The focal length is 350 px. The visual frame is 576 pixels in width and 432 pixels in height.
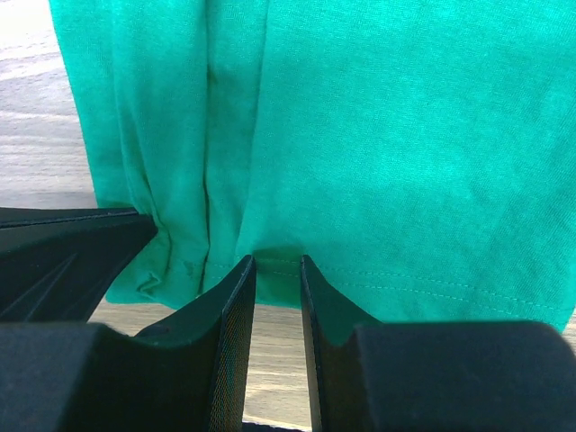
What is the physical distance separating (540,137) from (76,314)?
178mm

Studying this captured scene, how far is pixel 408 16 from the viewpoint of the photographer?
0.113m

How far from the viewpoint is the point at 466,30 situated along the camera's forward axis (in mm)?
112

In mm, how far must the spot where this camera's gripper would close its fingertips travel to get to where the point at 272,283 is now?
13

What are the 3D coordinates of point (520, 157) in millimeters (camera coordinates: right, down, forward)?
(79, -21, 121)

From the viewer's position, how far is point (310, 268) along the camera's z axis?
0.128 meters

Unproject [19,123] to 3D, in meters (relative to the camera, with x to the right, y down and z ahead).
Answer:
(-0.124, -0.043, 0.160)

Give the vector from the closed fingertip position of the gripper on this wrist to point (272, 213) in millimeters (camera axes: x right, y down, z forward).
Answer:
(-1, -21, -5)

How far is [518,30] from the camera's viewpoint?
0.359 feet

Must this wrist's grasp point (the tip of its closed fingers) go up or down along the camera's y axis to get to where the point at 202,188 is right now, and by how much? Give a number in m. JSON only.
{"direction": "up", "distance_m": 0.032}

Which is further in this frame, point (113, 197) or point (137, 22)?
point (113, 197)

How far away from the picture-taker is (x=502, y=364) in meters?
0.031

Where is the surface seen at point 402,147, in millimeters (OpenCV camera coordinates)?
(41, -26, 128)

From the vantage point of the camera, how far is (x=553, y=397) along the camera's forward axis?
30mm

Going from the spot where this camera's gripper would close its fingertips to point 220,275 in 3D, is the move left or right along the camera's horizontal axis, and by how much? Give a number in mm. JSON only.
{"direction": "left", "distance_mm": 26}

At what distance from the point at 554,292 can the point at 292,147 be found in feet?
0.369

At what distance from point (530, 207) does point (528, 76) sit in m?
0.044

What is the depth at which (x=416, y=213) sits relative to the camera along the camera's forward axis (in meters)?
0.134

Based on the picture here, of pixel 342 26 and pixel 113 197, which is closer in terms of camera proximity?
pixel 342 26

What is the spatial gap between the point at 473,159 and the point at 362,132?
0.040m

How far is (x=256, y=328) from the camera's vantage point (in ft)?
0.580

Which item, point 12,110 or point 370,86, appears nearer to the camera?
point 370,86

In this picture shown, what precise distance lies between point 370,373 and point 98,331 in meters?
0.029

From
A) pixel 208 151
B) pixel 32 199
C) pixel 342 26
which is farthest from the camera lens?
pixel 32 199

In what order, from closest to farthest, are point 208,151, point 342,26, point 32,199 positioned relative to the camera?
point 342,26 → point 208,151 → point 32,199

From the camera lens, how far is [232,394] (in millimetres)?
95

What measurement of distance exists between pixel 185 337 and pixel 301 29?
104 mm
